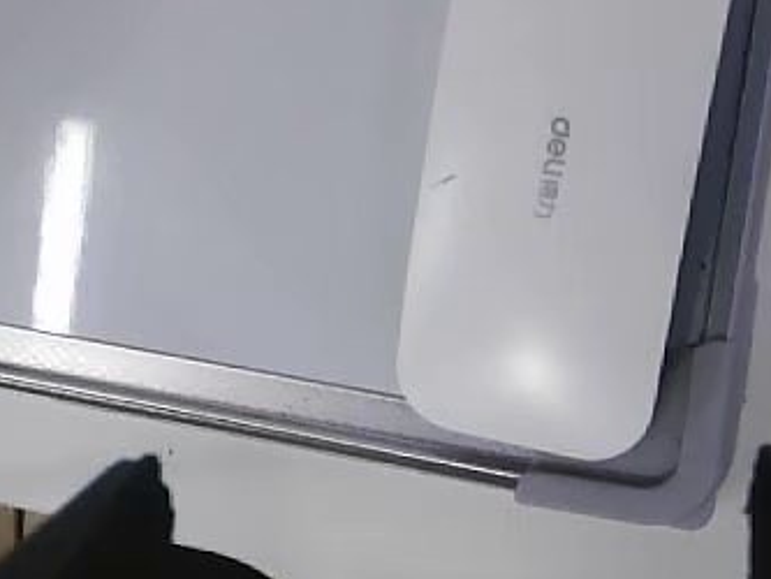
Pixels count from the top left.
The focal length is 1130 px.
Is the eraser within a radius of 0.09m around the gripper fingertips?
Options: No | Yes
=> No
